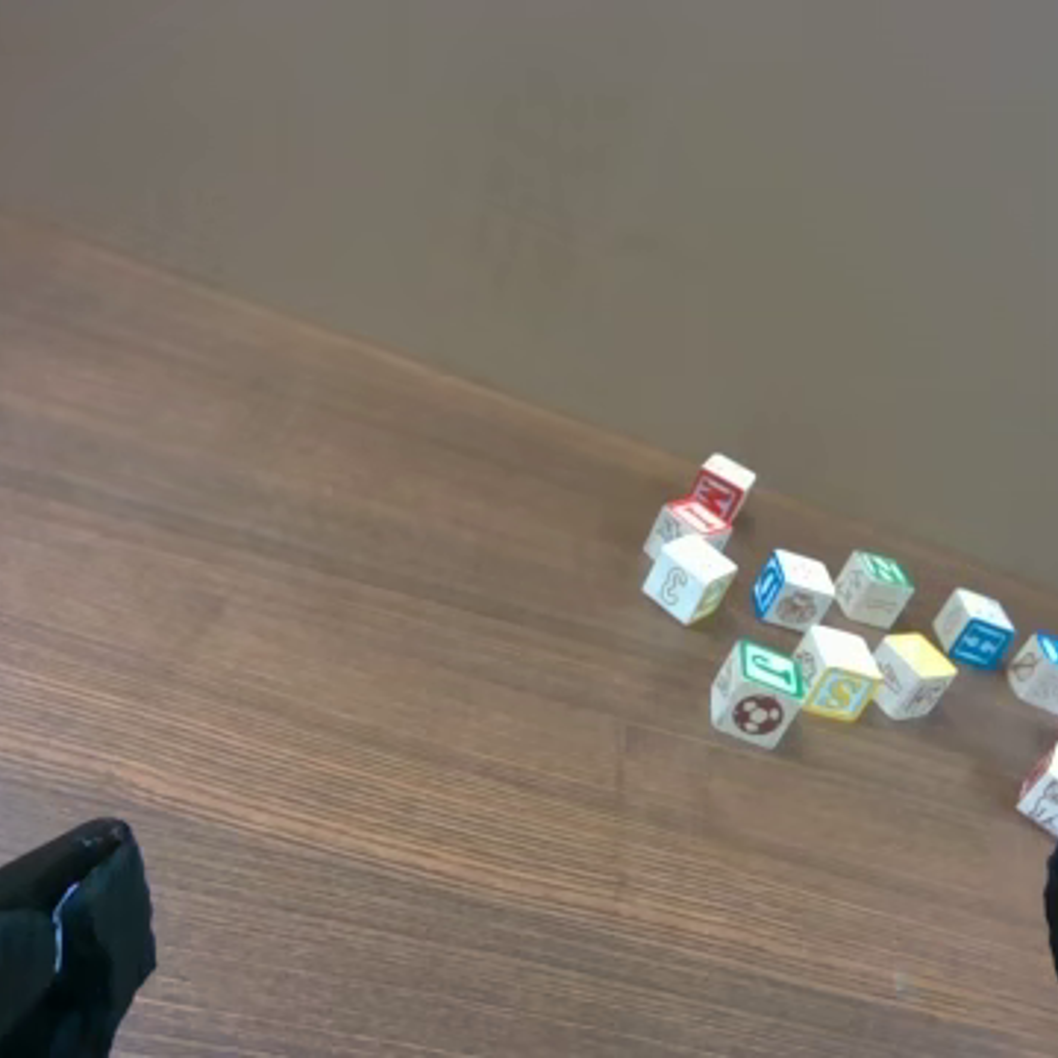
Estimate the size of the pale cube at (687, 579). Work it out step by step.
Actual span ≈ 3.8 cm
Edge pixels: (670, 612), (707, 545)
Apparent span = √((707 − 670)² + (612 − 545)²) = 77 px
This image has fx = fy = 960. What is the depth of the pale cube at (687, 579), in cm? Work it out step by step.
Distance = focal length × actual span ÷ apparent span = 960 × 3.8 ÷ 77 = 47.4 cm
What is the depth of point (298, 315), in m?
0.598
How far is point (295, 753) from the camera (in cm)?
31.5
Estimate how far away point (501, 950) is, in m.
0.284
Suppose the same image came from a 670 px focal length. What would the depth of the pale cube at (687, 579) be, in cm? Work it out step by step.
Distance = focal length × actual span ÷ apparent span = 670 × 3.8 ÷ 77 = 33.1 cm
